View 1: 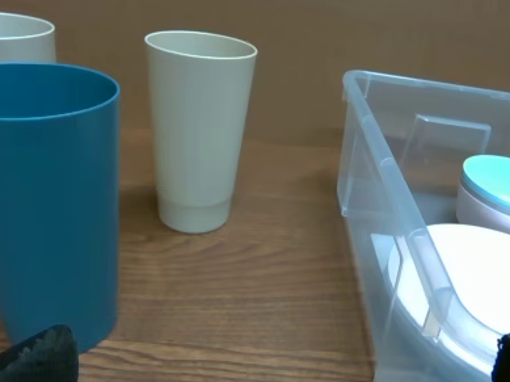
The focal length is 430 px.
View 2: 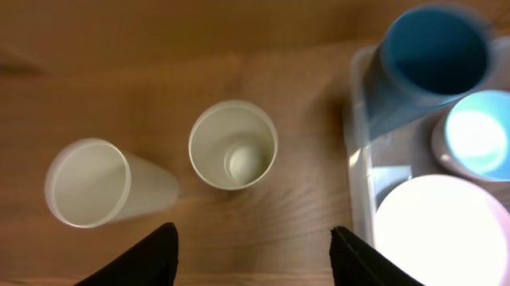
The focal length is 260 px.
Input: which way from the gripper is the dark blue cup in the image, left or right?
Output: right
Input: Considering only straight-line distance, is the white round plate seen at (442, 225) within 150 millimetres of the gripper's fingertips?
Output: no
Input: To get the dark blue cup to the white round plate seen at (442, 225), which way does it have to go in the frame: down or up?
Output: down
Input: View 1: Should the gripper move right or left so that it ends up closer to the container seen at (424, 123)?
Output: right
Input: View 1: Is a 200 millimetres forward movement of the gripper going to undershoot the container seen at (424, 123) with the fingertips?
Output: yes
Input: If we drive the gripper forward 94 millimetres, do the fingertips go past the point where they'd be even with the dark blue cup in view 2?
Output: no
